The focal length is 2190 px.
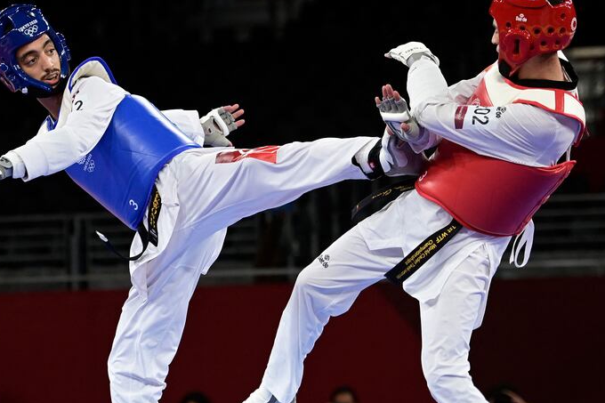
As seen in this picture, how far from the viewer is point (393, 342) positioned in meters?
16.9

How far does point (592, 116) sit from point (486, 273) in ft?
46.0

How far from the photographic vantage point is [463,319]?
890 centimetres

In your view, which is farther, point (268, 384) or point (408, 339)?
point (408, 339)

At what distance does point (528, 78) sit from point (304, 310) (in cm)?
148

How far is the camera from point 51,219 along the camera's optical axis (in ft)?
57.2

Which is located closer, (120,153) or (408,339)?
(120,153)

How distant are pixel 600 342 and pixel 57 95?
292 inches

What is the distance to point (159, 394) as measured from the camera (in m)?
10.2

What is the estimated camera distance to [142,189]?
10.0 metres

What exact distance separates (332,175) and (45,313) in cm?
809

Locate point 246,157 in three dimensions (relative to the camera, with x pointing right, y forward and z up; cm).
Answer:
(-26, 988, 20)

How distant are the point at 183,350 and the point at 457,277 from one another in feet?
27.9

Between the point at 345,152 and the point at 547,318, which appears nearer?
the point at 345,152

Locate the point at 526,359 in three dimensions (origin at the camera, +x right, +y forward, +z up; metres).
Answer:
(1.73, 16.93, -1.22)

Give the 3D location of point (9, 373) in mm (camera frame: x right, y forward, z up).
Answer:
(-2309, 17220, -1353)

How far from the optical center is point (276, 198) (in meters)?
9.87

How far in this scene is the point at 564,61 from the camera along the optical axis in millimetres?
9101

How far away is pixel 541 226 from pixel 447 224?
29.2 ft

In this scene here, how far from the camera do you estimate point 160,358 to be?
10.3 m

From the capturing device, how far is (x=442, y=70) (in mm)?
22204
